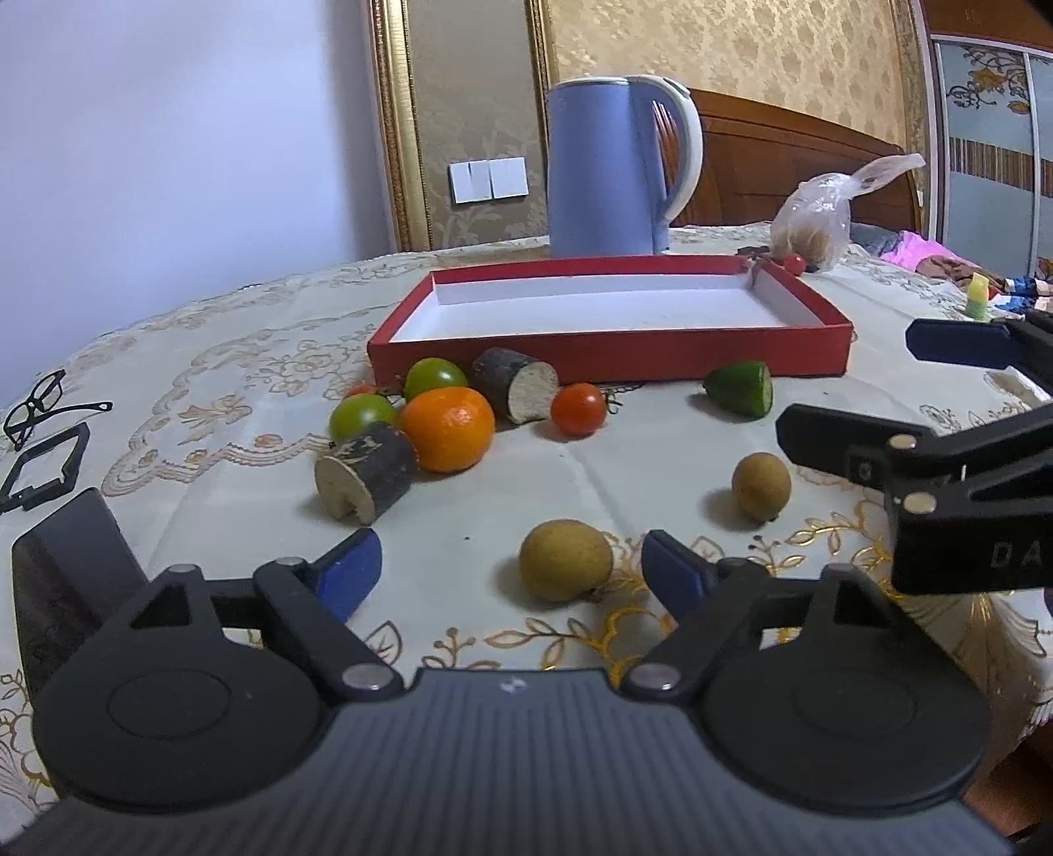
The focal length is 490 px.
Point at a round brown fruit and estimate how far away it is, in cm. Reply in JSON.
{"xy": [565, 560], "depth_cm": 14.8}
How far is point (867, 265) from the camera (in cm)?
55.7
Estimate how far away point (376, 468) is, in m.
0.192
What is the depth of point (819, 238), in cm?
48.5
